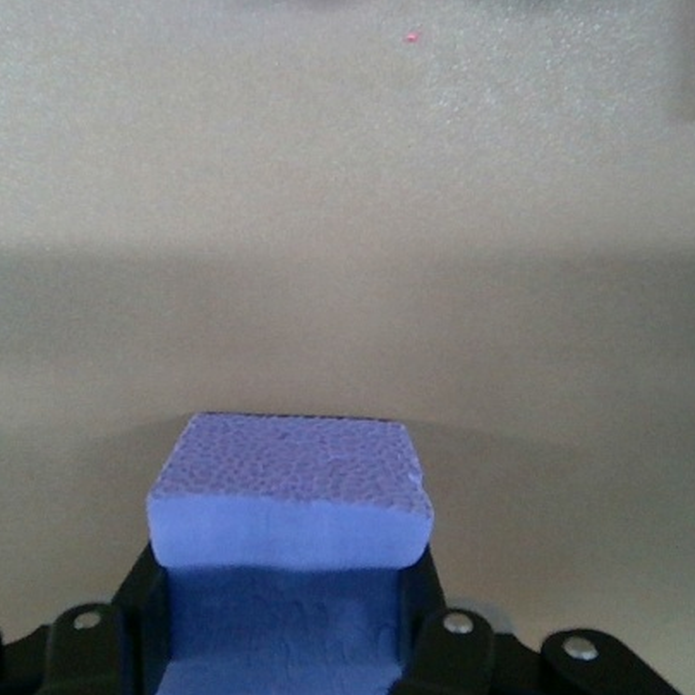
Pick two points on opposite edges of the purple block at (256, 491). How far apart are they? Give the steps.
True span ≈ 5.5 cm
Endpoints: (151, 490), (424, 494)
Apparent span = √((424 - 151)² + (494 - 490)²) = 273 px
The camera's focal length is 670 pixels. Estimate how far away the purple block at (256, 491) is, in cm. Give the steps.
Depth = focal length · true span / apparent span = 670 · 5.5 / 273 = 13.5 cm
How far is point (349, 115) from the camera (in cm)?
17.1
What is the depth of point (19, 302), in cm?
17.9
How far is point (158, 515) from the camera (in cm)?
12.8
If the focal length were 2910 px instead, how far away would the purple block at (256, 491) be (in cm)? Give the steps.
Depth = focal length · true span / apparent span = 2910 · 5.5 / 273 = 58.6 cm
